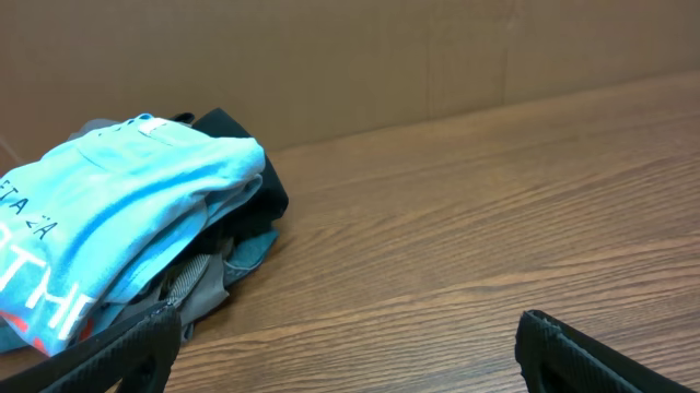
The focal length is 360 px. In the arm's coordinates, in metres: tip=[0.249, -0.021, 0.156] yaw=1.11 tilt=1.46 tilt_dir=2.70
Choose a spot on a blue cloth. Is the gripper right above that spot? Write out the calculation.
Blue cloth: pixel (107, 205)
Going straight down, the gripper lands: below the picture
Gap right in the picture ≈ -0.178 m
Gap up in the picture ≈ 0.144 m
Picture right, in the arm's axes = (cos(yaw), sin(yaw)) = (cos(1.11), sin(1.11)) = (0.445, 0.896)
Picture up, in the arm's axes = (-sin(yaw), cos(yaw)) = (-0.896, 0.445)
Move = gap right × picture right + gap up × picture up = -0.178 × (0.445, 0.896) + 0.144 × (-0.896, 0.445) = (-0.208, -0.095) m
Target = tip + move = (0.249, -0.021) + (-0.208, -0.095) = (0.041, -0.116) m
Distance to move = √((-0.208)² + (-0.095)²) = 0.229 m
Lined up (within 0.02 m)? 0.229 ≥ 0.02, so no
